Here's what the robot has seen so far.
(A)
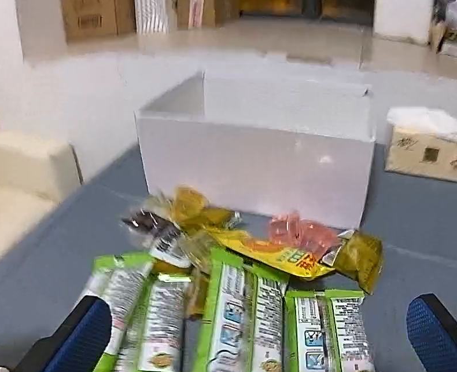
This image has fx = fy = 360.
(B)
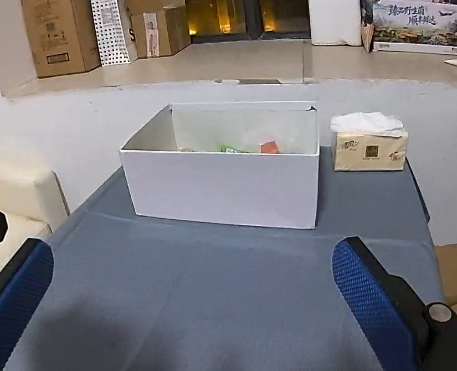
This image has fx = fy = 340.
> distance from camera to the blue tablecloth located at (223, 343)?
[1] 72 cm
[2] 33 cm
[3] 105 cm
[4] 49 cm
2
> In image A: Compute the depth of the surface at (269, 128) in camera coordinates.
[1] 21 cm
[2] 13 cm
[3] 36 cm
3
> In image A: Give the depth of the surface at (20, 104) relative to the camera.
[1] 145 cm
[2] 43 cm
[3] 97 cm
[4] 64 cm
3
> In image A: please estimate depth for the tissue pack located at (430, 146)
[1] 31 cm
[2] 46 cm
2
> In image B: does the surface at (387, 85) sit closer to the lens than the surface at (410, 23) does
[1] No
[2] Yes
2
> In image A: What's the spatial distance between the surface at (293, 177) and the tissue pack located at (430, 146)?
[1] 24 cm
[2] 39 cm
1
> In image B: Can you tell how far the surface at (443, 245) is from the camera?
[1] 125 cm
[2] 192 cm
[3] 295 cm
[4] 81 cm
4
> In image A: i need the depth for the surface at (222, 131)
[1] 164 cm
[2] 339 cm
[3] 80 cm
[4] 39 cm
4
